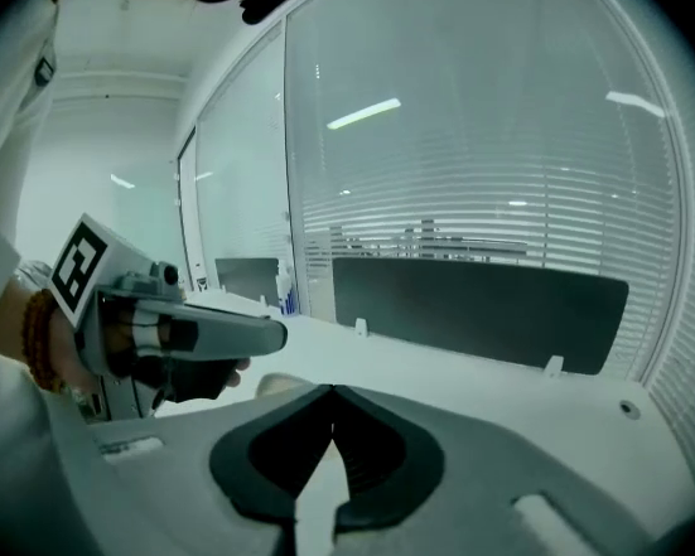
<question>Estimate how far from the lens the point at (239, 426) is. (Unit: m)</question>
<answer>The point at (239, 426) sits about 0.051 metres away.</answer>
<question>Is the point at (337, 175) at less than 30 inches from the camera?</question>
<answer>yes</answer>
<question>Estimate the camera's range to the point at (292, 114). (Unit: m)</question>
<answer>Maybe 0.623 metres.</answer>
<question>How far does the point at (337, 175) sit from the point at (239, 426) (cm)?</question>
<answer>The distance is about 67.1 centimetres.</answer>
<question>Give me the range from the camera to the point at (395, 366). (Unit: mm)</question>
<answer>Around 442 millimetres.</answer>
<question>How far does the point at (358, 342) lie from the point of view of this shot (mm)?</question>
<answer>563 millimetres.</answer>
